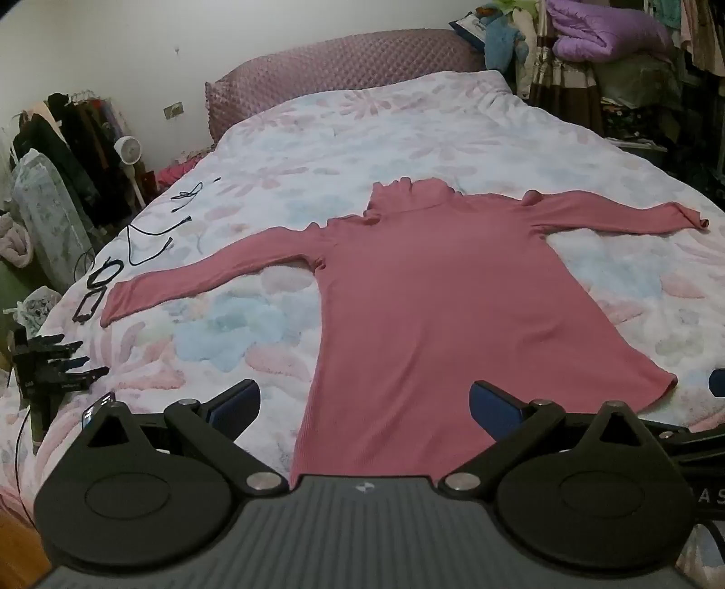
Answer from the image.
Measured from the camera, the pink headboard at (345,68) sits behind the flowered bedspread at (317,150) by 0.59m.
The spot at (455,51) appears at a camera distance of 1.65m.
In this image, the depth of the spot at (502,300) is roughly 0.39m.
